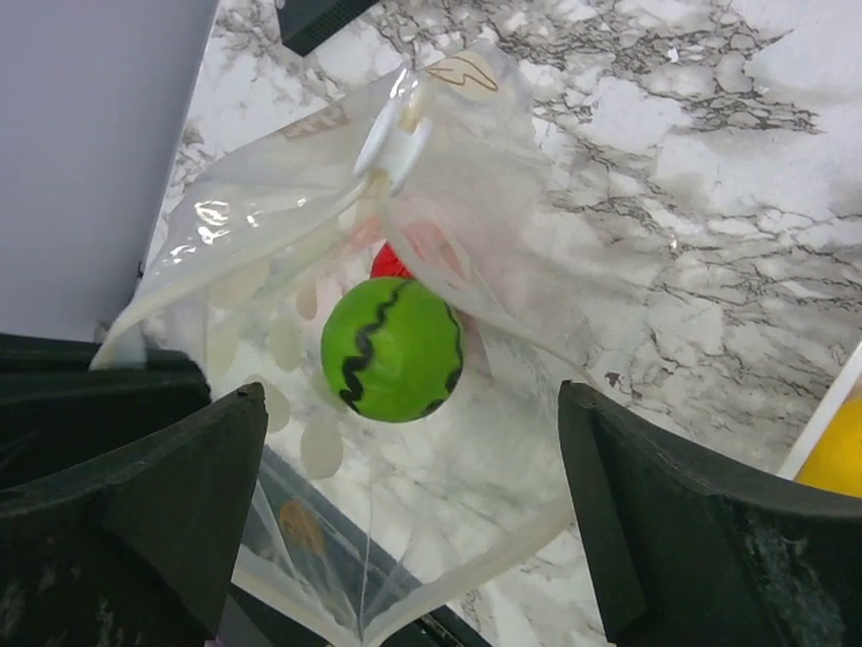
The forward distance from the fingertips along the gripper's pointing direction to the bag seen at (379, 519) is 0.074 meters.
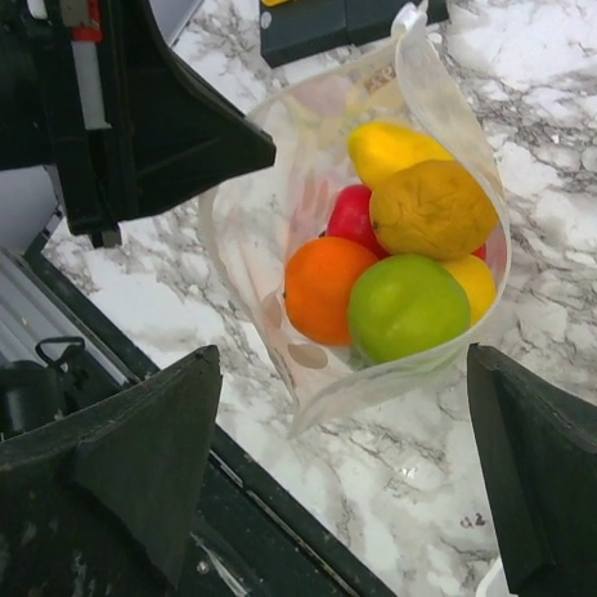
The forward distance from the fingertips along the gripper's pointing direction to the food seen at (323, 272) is 0.134 meters.
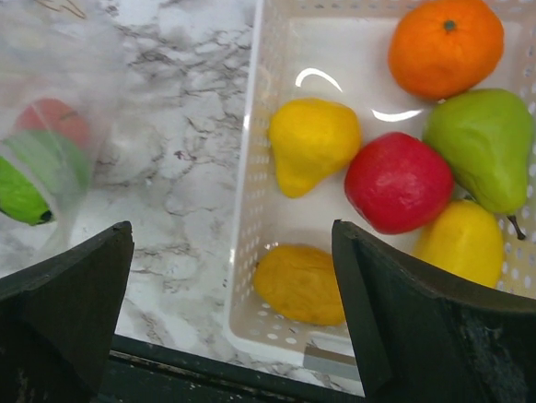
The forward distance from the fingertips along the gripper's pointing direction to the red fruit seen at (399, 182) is 0.080 meters.
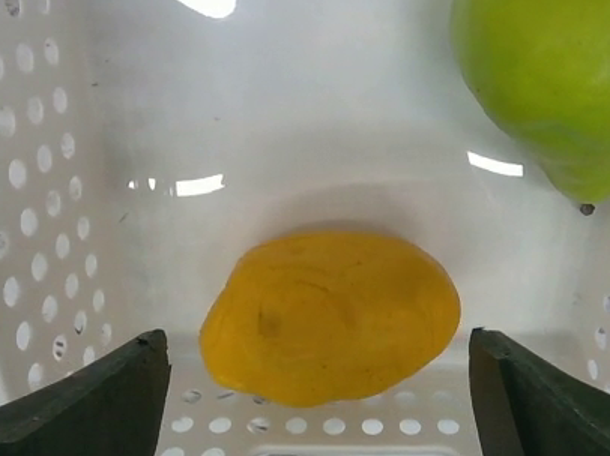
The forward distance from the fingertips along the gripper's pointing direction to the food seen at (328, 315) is 0.030 meters.
